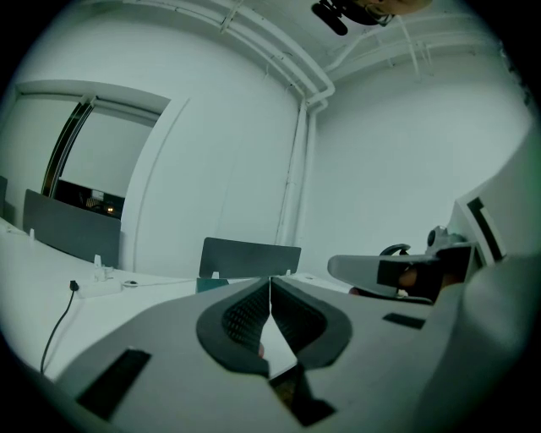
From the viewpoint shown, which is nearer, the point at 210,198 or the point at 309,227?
the point at 210,198

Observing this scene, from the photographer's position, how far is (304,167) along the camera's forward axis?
4.306ft

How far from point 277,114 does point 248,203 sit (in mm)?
965

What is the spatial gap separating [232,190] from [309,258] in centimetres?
95.8

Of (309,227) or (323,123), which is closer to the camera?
(309,227)

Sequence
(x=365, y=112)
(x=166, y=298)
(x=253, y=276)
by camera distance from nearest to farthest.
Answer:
(x=166, y=298) < (x=253, y=276) < (x=365, y=112)

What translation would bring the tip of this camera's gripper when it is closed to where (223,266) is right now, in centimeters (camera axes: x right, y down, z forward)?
(-28.4, 24.6, 59.1)

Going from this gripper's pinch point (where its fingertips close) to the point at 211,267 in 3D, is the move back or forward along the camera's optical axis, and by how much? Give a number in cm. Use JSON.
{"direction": "forward", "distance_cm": 54.9}

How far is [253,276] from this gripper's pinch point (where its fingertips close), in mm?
815

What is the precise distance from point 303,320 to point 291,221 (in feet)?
3.801

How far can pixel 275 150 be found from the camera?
1.075 meters

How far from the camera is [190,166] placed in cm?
66.6

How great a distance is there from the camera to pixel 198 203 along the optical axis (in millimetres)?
707

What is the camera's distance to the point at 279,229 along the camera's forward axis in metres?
1.094

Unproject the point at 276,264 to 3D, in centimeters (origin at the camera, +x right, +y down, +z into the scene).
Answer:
(5.0, 37.1, 94.8)

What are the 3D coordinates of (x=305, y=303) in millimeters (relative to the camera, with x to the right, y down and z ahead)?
(20, 50, 64)

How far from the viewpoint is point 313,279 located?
102.4cm

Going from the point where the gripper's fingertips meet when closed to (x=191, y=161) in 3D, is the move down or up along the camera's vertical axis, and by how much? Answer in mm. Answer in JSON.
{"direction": "up", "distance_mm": 382}

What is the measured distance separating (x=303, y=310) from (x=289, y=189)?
1089 mm

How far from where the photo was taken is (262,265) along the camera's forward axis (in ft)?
2.853

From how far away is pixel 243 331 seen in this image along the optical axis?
62 mm

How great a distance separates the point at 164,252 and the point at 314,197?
1351mm

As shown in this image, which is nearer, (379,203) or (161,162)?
(161,162)

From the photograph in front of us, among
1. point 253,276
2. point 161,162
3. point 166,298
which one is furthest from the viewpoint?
point 253,276

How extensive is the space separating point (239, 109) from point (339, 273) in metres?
1.202

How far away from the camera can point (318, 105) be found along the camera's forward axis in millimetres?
1295

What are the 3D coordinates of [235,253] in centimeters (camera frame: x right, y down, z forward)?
(-21.1, 22.5, 74.4)
